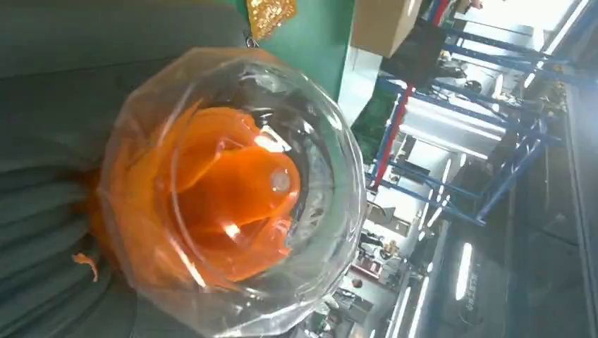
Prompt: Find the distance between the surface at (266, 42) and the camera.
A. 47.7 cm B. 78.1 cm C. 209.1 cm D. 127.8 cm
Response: A. 47.7 cm

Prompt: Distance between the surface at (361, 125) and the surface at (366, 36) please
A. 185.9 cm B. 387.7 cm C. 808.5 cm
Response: A. 185.9 cm

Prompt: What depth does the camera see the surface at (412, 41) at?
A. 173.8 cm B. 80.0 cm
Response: A. 173.8 cm

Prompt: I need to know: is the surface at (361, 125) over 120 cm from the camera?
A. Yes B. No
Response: A. Yes

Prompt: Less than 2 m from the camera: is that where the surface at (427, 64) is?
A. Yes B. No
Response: A. Yes

